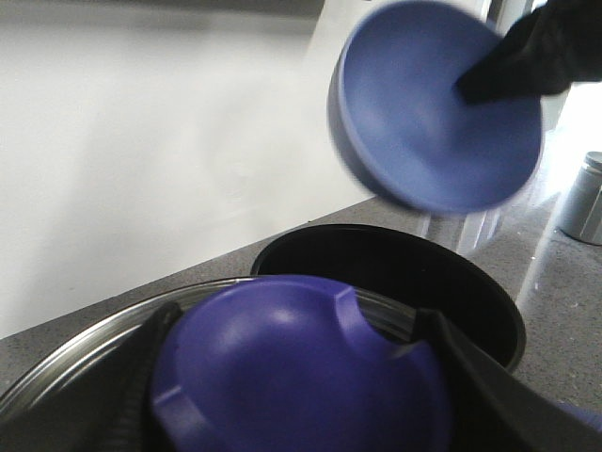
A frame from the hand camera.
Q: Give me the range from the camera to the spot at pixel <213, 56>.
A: It's roughly 44.3cm from the lens.
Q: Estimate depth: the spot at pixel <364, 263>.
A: Its depth is about 39.1cm.
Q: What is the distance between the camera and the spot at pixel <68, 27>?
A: Roughly 34.3cm.
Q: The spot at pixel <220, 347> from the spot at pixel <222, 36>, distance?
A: roughly 40.1cm
